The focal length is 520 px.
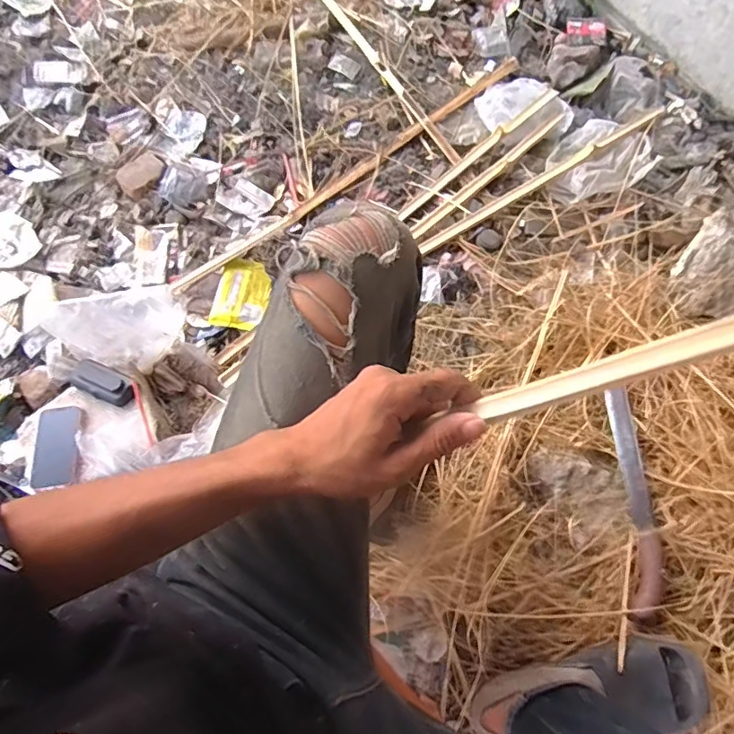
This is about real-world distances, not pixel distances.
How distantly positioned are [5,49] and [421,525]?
1410 millimetres

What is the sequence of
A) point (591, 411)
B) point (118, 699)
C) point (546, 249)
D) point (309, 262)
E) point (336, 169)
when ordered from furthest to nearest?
1. point (336, 169)
2. point (546, 249)
3. point (591, 411)
4. point (309, 262)
5. point (118, 699)

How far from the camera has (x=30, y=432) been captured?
863 millimetres

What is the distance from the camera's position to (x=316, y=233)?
0.441 metres

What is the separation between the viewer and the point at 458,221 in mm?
1016

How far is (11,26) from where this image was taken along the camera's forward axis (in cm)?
125.3

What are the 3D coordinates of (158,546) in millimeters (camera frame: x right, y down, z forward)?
(-142, 123, 364)

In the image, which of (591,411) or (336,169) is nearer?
(591,411)

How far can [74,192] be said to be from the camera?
3.615ft

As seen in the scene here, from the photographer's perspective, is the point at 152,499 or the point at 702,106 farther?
the point at 702,106

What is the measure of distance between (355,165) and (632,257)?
1.928 ft

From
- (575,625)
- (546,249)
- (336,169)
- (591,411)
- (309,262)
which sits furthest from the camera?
(336,169)

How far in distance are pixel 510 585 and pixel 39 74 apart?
1.420 metres

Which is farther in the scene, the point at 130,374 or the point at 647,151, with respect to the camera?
the point at 647,151

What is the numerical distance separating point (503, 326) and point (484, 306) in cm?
5.1

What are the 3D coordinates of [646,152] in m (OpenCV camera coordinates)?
(0.574, -0.440, 1.037)

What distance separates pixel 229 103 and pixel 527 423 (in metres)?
0.961

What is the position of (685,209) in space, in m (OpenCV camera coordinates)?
(0.625, -0.308, 0.987)

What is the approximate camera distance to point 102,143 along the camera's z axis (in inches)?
44.73

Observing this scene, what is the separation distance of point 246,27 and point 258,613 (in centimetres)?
126.1

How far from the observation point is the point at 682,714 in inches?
25.91

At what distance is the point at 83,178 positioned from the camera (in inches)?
43.87

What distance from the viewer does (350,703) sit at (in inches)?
17.07
